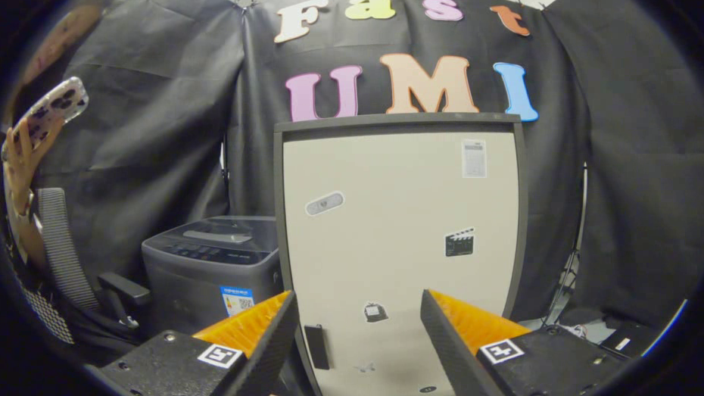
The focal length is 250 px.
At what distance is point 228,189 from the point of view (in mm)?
889

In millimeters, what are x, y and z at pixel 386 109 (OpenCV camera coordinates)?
(112, -337, 770)

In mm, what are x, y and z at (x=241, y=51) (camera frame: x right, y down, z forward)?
(-503, -736, 836)

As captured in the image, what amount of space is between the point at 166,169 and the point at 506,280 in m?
0.95

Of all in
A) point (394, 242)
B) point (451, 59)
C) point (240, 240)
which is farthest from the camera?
point (451, 59)

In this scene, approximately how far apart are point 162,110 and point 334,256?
0.76 metres

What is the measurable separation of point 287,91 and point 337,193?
2.235 ft

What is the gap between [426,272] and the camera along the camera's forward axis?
1.196 ft

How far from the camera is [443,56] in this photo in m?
0.72

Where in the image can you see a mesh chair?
[59,252]

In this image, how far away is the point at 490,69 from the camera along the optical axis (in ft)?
2.31

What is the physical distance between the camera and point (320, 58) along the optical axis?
80.2 cm

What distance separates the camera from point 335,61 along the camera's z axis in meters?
0.79

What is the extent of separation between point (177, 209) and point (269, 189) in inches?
14.02

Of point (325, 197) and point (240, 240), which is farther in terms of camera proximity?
point (240, 240)

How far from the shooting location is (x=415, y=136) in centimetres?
35.3

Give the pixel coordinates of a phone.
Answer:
[55,107]

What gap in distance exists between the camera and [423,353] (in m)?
0.37

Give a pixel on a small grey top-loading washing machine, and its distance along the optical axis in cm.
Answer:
(210, 271), 42.9 cm

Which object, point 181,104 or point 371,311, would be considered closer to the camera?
point 371,311

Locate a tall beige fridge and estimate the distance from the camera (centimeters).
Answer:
[400,252], 36.9 centimeters
